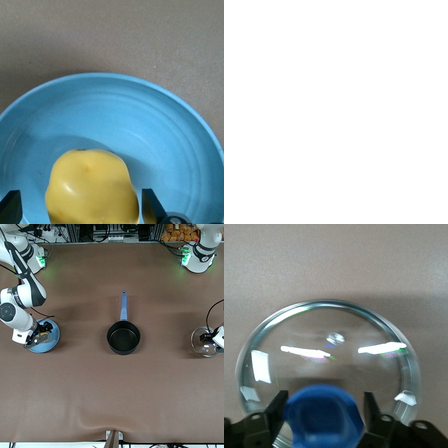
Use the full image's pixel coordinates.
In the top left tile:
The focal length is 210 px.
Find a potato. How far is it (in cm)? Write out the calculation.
Position in the image: (92, 208)
Opposite edges: (45, 203), (138, 203)
Size in pixels = 138 - 45 = 93 px
Real size ≈ 6.3 cm
Distance from the camera = focal length · real size / size in pixels = 210 · 6.3 / 93 = 14.2 cm
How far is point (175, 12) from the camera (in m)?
0.146
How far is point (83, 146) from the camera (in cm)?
16.2
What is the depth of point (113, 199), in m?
0.134
